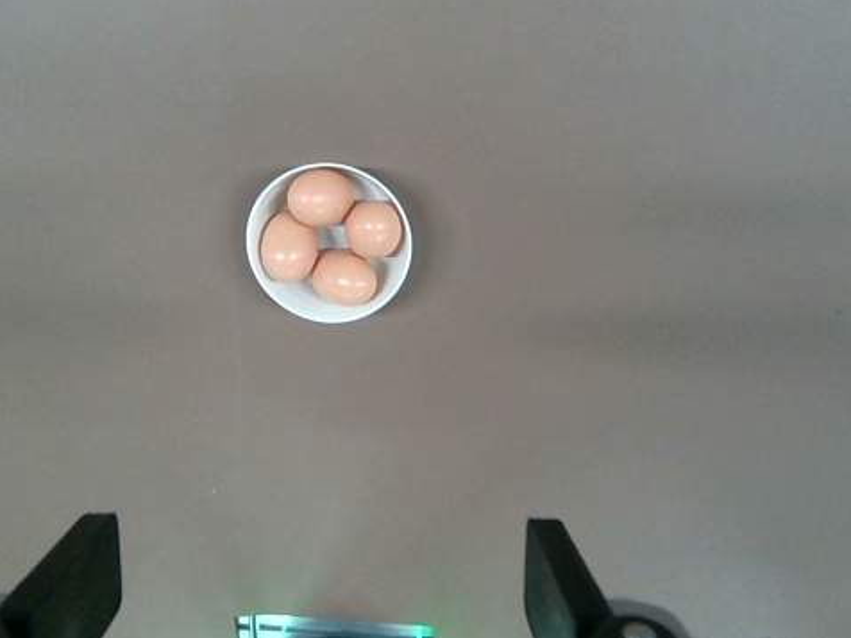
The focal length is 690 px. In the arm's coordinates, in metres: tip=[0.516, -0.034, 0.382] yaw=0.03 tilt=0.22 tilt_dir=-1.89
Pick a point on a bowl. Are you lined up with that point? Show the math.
Bowl: pixel (295, 297)
Where the gripper would land: (392, 210)
Offset right in the image ≈ -0.073 m
Offset up in the image ≈ -0.069 m
Image right, in the arm's axes = (cos(yaw), sin(yaw)) = (cos(0.03), sin(0.03)) = (1.000, 0.030)
Image up, in the arm's axes = (-sin(yaw), cos(yaw)) = (-0.030, 1.000)
Move = offset right × image right + offset up × image up = -0.073 × (1.000, 0.030) + (-0.069) × (-0.030, 1.000) = (-0.071, -0.071) m
Goal = tip + move = (0.516, -0.034) + (-0.071, -0.071) = (0.445, -0.105) m
Length of the move = √((-0.071)² + (-0.071)²) = 0.100 m
Lined up (within 0.02 m)? 0.100 ≥ 0.02, so no
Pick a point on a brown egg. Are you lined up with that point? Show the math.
Brown egg: pixel (344, 279)
Where the gripper would land: (392, 210)
Offset right in the image ≈ -0.035 m
Offset up in the image ≈ -0.050 m
Image right, in the arm's axes = (cos(yaw), sin(yaw)) = (cos(0.03), sin(0.03)) = (1.000, 0.030)
Image up, in the arm's axes = (-sin(yaw), cos(yaw)) = (-0.030, 1.000)
Move = offset right × image right + offset up × image up = -0.035 × (1.000, 0.030) + (-0.050) × (-0.030, 1.000) = (-0.034, -0.051) m
Goal = tip + move = (0.516, -0.034) + (-0.034, -0.051) = (0.482, -0.085) m
Length of the move = √((-0.034)² + (-0.051)²) = 0.061 m
Lined up (within 0.02 m)? 0.061 ≥ 0.02, so no
